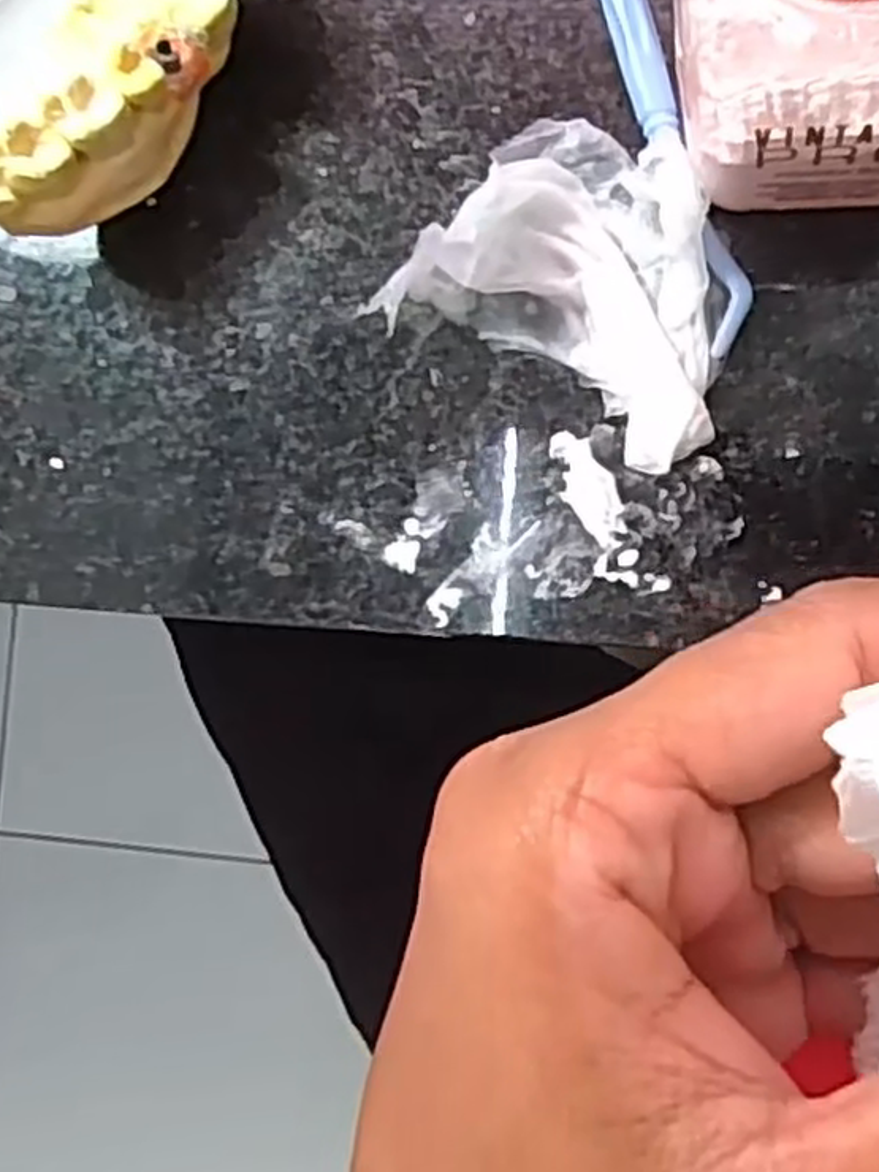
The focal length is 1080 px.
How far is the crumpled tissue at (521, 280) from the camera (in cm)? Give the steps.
Edge pixels: (408, 258), (713, 439)
Real size ≈ 5.4 cm
Size in pixels = √((713 - 408)² + (439 - 258)²) = 355 px
Depth = focal length × real size / size in pixels = 1080 × 5.4 / 355 = 16.4 cm
